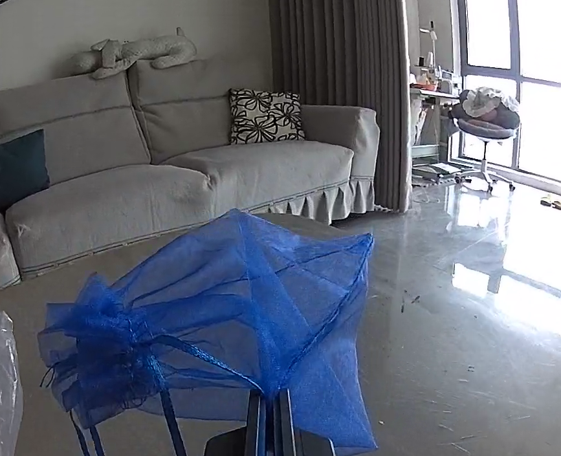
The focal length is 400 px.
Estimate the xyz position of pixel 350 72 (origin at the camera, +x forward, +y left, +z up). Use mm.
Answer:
(2055, -378, 871)

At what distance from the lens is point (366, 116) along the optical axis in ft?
5.98

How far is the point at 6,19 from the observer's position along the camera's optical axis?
56.08 inches

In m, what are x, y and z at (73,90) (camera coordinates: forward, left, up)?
(1.596, 0.933, 0.684)

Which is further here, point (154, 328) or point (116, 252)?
point (116, 252)

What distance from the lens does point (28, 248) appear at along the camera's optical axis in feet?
3.33

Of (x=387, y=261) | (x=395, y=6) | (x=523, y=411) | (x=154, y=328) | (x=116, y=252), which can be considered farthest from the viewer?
(x=395, y=6)

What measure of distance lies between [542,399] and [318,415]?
0.28 metres

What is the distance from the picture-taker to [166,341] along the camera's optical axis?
0.10 m

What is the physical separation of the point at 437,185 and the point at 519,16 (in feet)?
6.25

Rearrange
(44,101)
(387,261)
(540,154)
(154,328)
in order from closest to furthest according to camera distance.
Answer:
(154,328), (387,261), (44,101), (540,154)

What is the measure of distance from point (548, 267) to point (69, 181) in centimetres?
202.7

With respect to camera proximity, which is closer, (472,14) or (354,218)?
(354,218)

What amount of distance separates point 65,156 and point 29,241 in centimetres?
64.7

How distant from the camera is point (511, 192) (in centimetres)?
272.3

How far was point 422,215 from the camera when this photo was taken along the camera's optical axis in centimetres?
208.1

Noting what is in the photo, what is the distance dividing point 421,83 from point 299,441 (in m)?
3.11

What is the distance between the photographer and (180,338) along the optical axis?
0.351ft

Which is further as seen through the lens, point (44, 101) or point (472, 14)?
point (472, 14)

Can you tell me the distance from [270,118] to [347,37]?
0.67 metres

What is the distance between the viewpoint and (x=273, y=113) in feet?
6.45

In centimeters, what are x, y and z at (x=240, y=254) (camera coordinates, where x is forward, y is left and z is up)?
(13.7, 1.4, -0.9)

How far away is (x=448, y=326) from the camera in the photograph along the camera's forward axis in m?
0.38
